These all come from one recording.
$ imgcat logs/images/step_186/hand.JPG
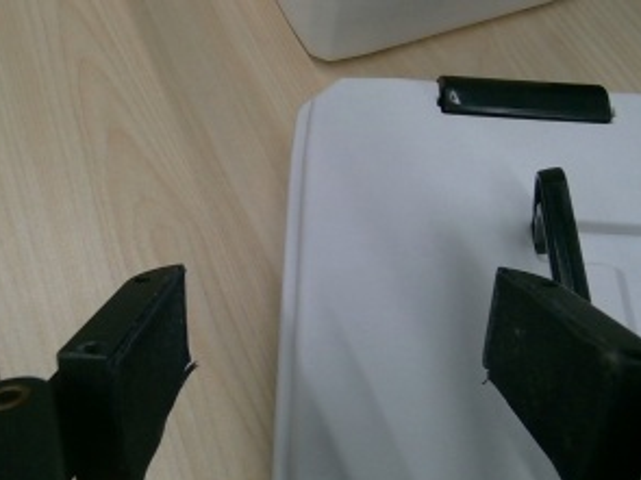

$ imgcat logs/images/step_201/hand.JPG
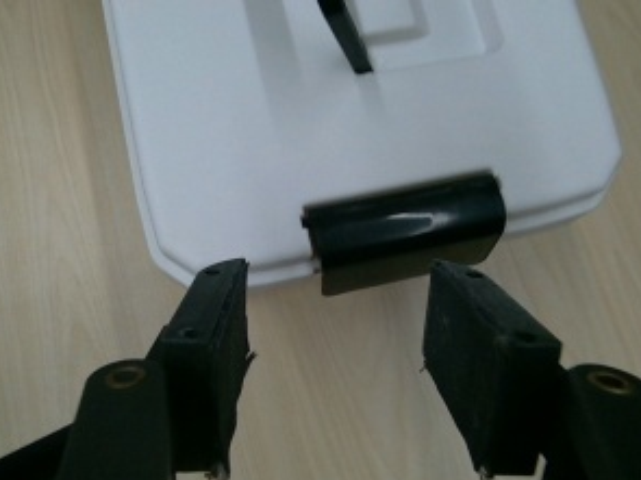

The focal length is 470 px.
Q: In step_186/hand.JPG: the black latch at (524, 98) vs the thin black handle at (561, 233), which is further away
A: the black latch
